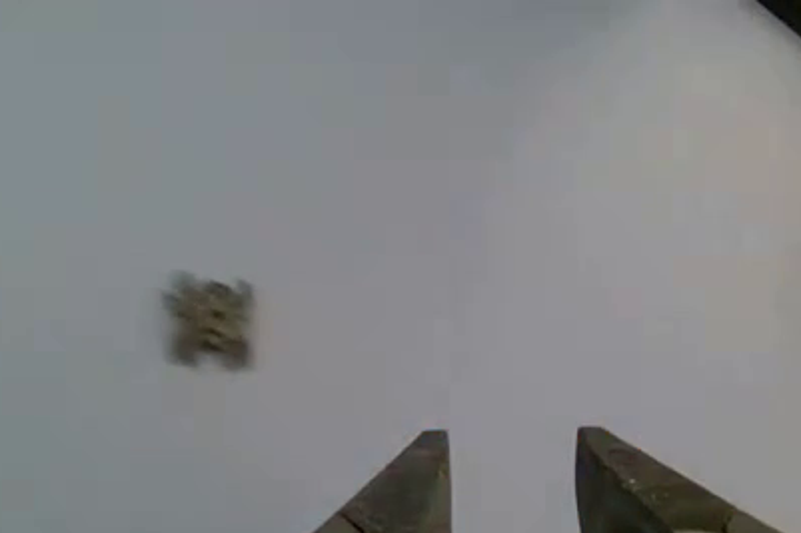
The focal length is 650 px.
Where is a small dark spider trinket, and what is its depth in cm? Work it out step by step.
Location: (212, 306)
Edges: (175, 319), (249, 323)
Size in the image = sqrt((249 - 175)^2 + (323 - 319)^2) = 74 px
Physical size: about 2.1 cm
Distance = focal length * physical size / size in the image = 650 * 2.1 / 74 = 18.4 cm
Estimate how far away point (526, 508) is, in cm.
22.1
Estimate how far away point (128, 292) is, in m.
0.191
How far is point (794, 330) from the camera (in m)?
0.317
